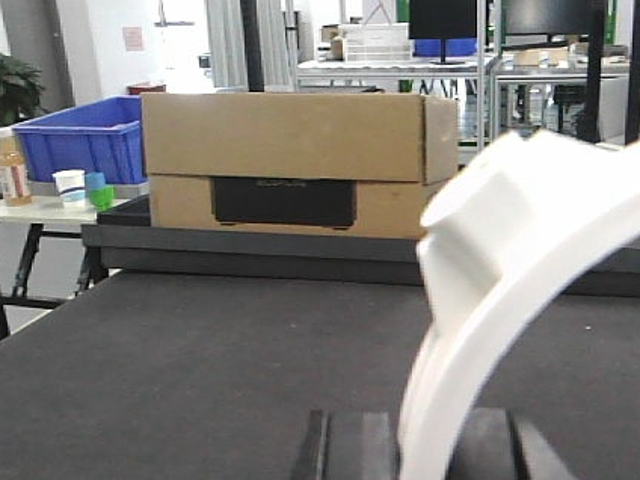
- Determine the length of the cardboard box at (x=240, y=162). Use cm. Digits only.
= 48.7
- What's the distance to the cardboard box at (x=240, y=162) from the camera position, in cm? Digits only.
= 113.6
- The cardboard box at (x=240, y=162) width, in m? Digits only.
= 0.209
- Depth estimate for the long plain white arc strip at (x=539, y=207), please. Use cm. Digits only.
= 8.6
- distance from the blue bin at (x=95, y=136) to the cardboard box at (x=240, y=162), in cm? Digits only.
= 83.9
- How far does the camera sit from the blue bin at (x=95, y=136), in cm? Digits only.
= 179.4
